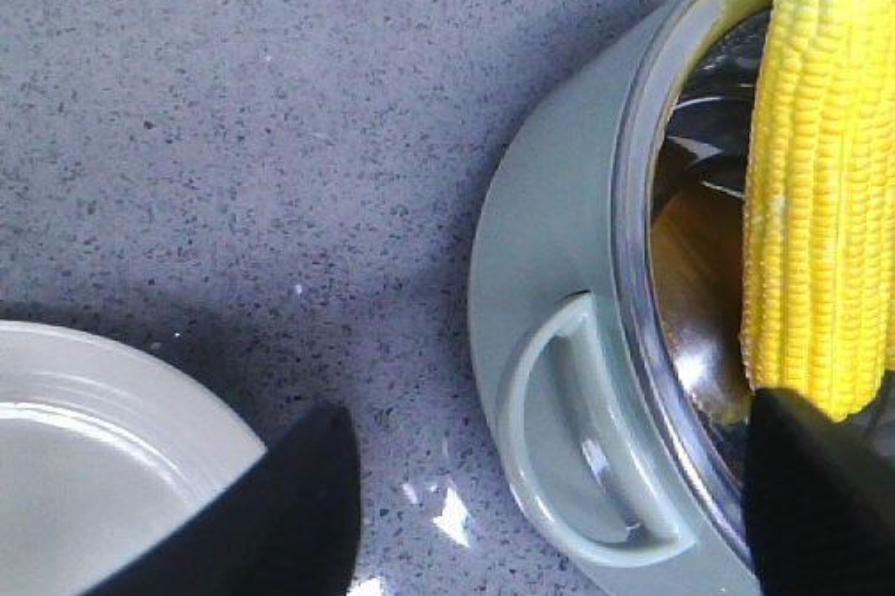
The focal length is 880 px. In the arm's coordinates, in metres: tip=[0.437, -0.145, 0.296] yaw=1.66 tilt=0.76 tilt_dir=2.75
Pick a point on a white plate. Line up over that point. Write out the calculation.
White plate: pixel (116, 444)
Spot straight below the gripper: (284, 471)
Error right in the image ≈ -0.053 m
Error up in the image ≈ 0.008 m
Image right, in the arm's axes = (cos(yaw), sin(yaw)) = (cos(1.66), sin(1.66)) = (-0.089, 0.996)
Image up, in the arm's axes = (-sin(yaw), cos(yaw)) = (-0.996, -0.089)
Move = error right · image right + error up · image up = -0.053 · (-0.089, 0.996) + 0.008 · (-0.996, -0.089) = (-0.003, -0.053) m
Goal = tip + move = (0.437, -0.145) + (-0.003, -0.053) = (0.434, -0.198) m
Distance to move = √((-0.003)² + (-0.053)²) = 0.053 m
Lined up already (within 0.02 m)? 0.053 ≥ 0.02, so no
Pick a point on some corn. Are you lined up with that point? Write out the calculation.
Corn: pixel (823, 172)
Spot straight below the gripper: (284, 471)
Error right in the image ≈ 0.131 m
Error up in the image ≈ 0.088 m
Image right, in the arm's axes = (cos(yaw), sin(yaw)) = (cos(1.66), sin(1.66)) = (-0.089, 0.996)
Image up, in the arm's axes = (-sin(yaw), cos(yaw)) = (-0.996, -0.089)
Move = error right · image right + error up · image up = 0.131 · (-0.089, 0.996) + 0.088 · (-0.996, -0.089) = (-0.099, 0.123) m
Goal = tip + move = (0.437, -0.145) + (-0.099, 0.123) = (0.338, -0.022) m
Distance to move = √((-0.099)² + 0.123²) = 0.158 m
Lined up (within 0.02 m)? 0.158 ≥ 0.02, so no
